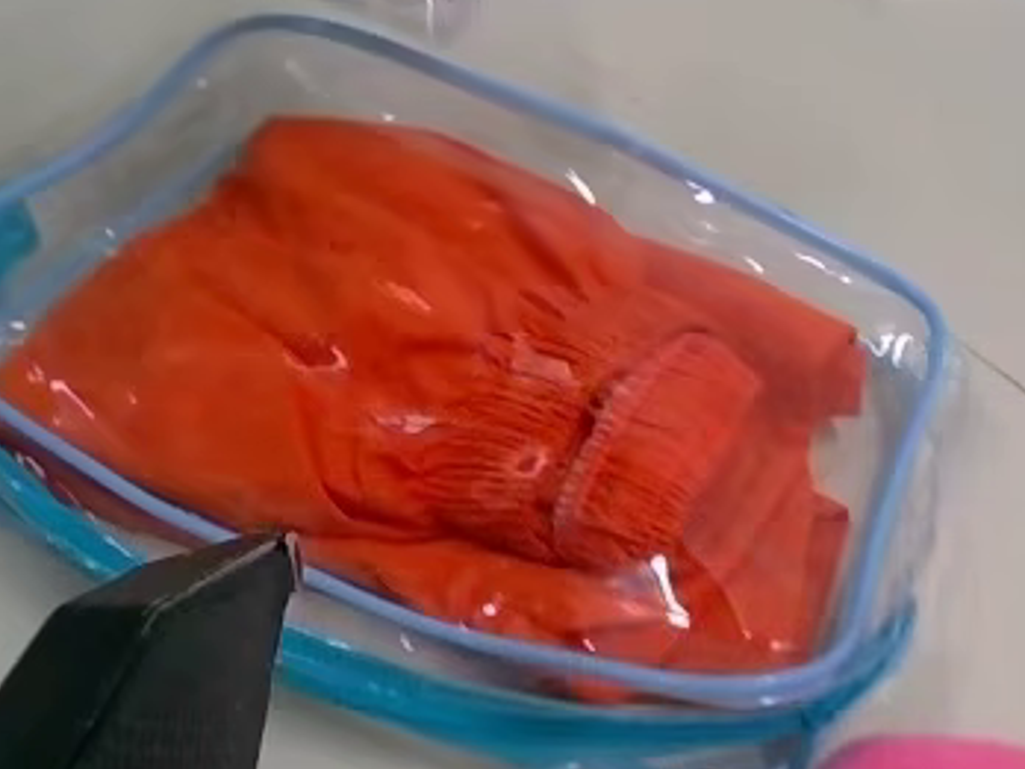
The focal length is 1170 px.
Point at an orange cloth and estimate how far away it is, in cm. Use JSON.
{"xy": [525, 416], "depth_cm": 27.1}
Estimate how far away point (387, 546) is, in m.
0.254
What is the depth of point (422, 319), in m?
0.287
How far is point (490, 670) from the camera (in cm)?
23.4
